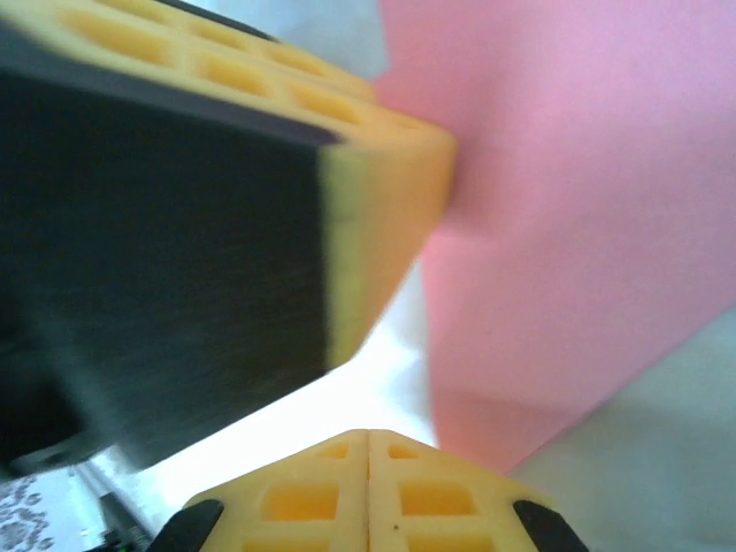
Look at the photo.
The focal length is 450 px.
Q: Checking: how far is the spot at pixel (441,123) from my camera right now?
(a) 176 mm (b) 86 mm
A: b
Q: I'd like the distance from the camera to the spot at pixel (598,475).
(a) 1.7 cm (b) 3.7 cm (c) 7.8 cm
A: c
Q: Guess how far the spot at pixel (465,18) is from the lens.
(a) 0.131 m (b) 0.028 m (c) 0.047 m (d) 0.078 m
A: d
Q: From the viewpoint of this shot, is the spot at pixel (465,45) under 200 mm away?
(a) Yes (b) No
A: a
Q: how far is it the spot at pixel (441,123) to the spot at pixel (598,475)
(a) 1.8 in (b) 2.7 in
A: b
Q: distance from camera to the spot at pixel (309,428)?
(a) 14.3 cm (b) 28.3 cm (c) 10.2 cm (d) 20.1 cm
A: a
